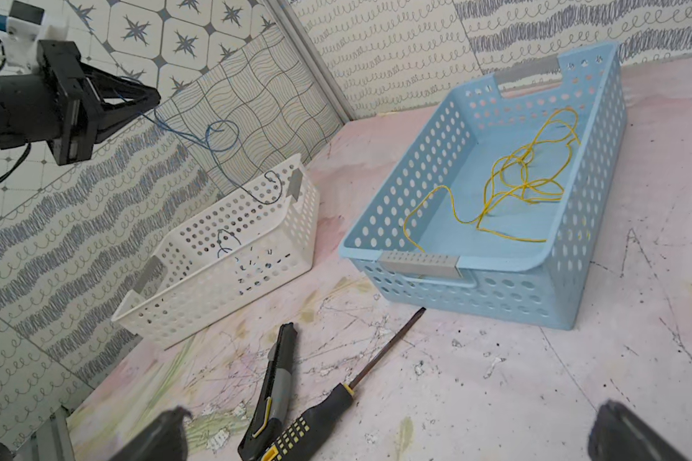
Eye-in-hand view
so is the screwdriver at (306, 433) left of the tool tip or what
Yes
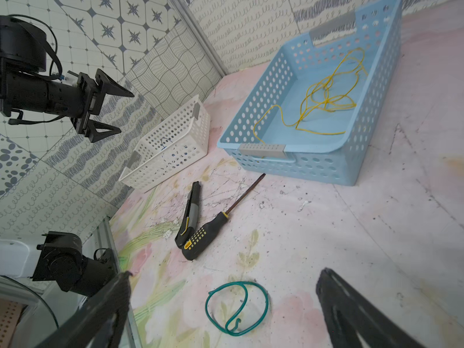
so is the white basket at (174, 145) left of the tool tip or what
Yes
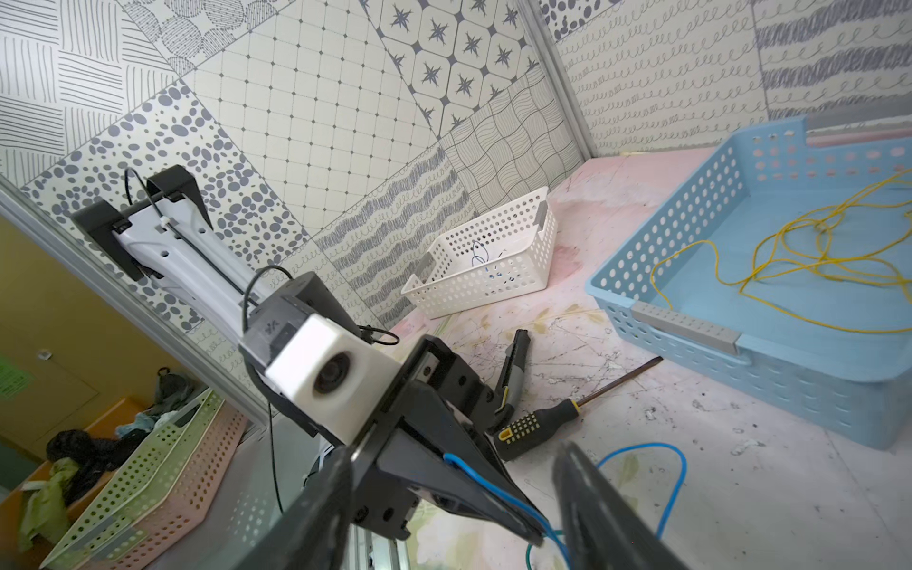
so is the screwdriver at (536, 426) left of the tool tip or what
No
